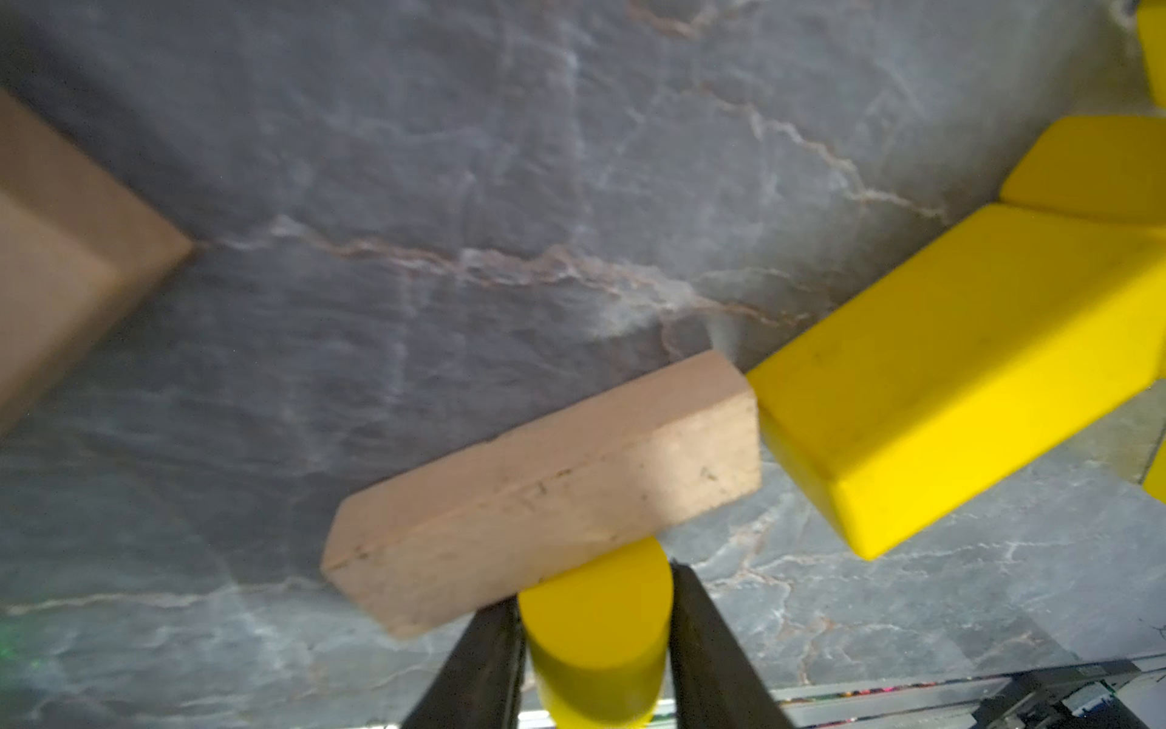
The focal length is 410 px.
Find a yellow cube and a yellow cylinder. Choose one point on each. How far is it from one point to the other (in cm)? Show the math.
Yellow cube: at (1005, 338), depth ≈ 6.2 cm
Yellow cylinder: at (597, 616), depth ≈ 7.3 cm
Offset in the image plane ≈ 7.7 cm
Depth offset = 7.3 − 6.2 = 1.1 cm
Distance = √(offset in the image plane² + depth offset²) = √(7.7² + 1.1²) = 7.8 cm
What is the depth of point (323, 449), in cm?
7.0
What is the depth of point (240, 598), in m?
0.082
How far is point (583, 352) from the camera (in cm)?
7.4
